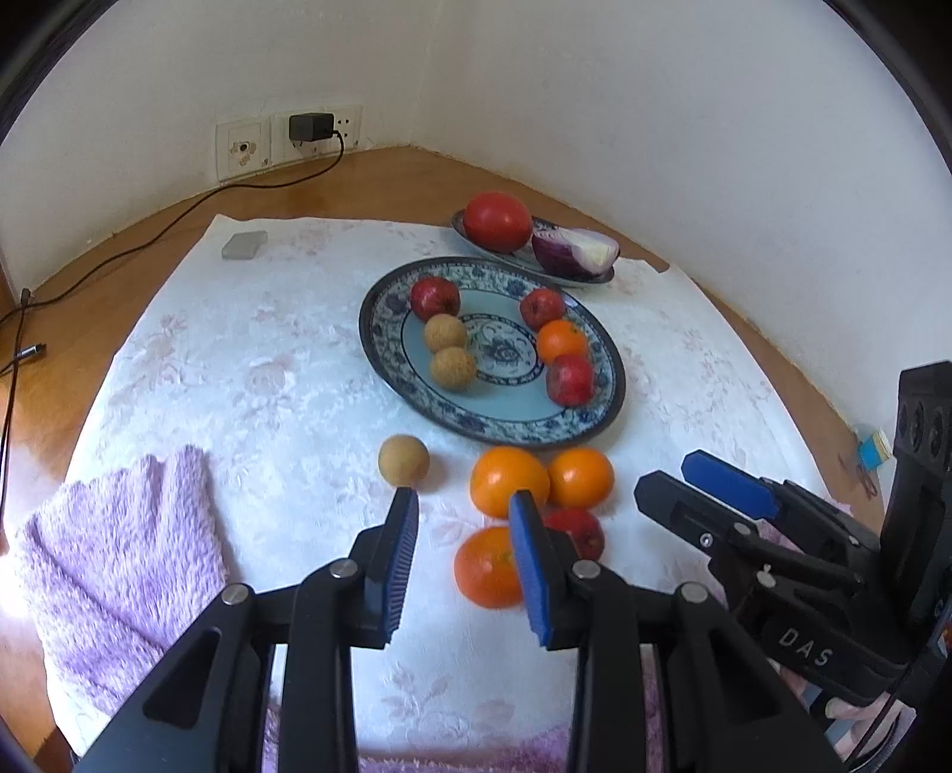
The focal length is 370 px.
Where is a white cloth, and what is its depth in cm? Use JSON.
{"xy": [250, 380], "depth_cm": 18.1}
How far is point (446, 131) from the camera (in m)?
0.56
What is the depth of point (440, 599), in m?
0.14
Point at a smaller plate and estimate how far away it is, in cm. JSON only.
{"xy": [461, 229], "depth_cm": 31.8}
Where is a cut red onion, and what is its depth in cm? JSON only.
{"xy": [574, 251], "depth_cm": 27.2}
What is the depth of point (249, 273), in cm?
24.0
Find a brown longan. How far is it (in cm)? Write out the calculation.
Location: (403, 459)
Endpoints: (378, 461), (430, 461)
Size in the image = 430 - 378 = 52 px
Physical size ≈ 2.3 cm
Depth = focal length × physical size / size in the image = 370 × 2.3 / 52 = 16.4 cm
